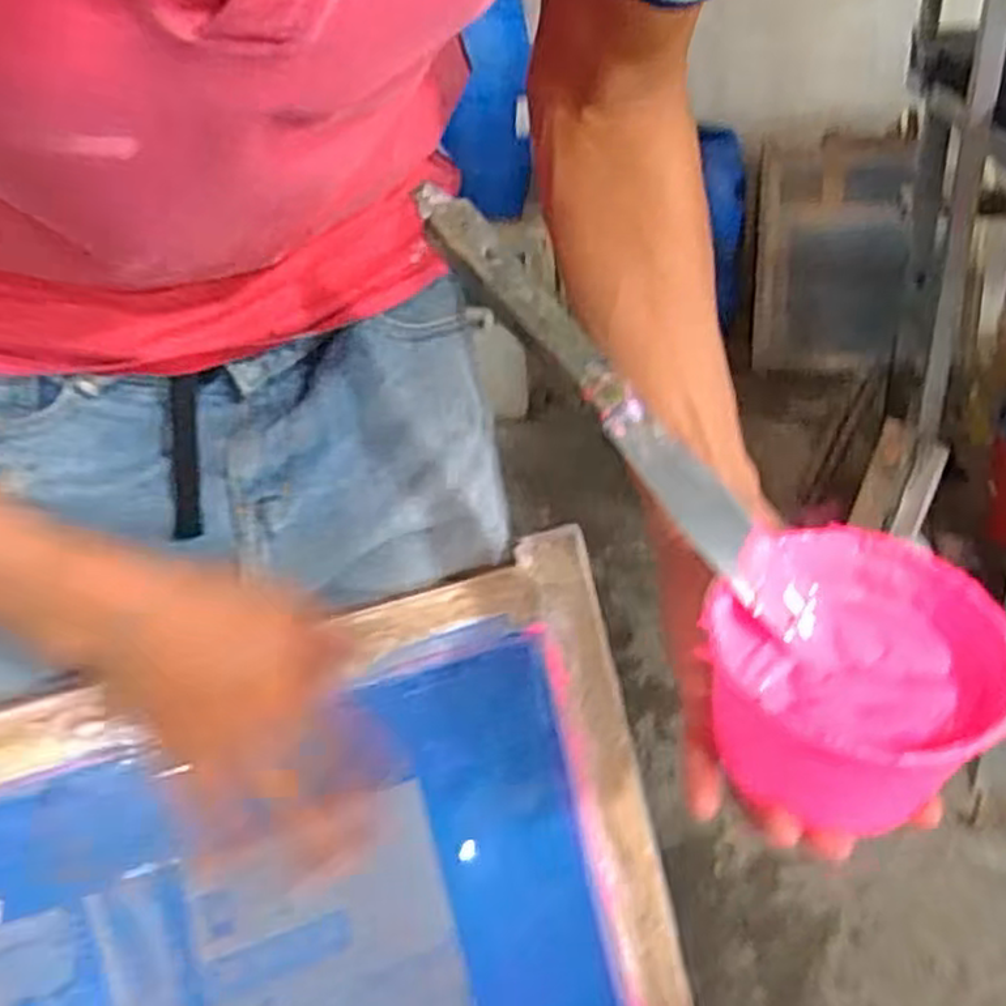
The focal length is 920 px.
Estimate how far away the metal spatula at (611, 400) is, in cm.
38.0
